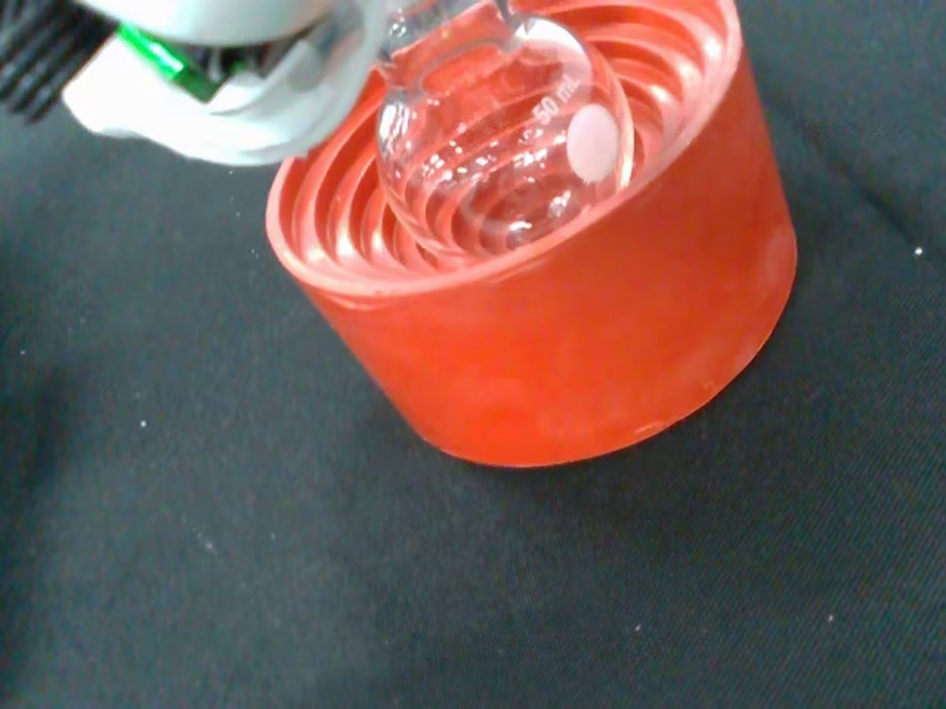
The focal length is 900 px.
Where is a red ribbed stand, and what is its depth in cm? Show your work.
Position in the image: (553, 350)
Edges: (345, 339), (766, 130)
Apparent size = √((766 − 345)² + (339 − 130)²) = 470 px
True size ≈ 8.3 cm
Depth = focal length × true size ÷ apparent size = 900 × 8.3 ÷ 470 = 15.9 cm
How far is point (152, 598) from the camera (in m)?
0.19
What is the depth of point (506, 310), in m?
0.14
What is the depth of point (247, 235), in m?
0.28
